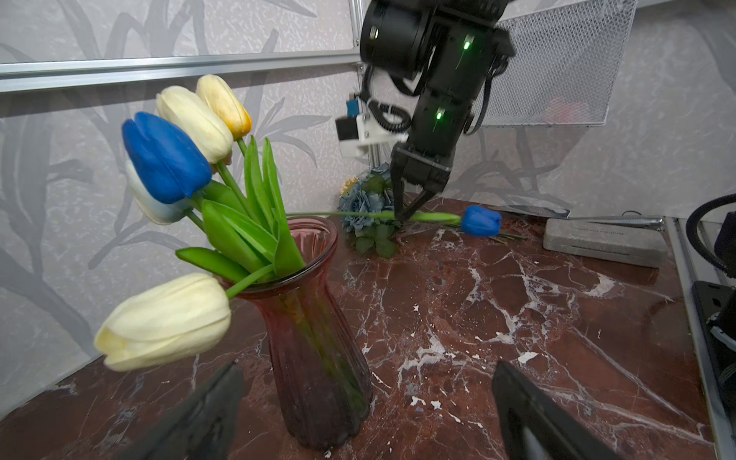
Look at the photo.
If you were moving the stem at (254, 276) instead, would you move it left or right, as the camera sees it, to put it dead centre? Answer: right
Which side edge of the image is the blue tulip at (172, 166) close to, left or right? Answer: left
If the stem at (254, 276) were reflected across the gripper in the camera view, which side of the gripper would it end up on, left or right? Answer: right
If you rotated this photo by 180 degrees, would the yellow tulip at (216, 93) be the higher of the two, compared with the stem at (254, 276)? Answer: no
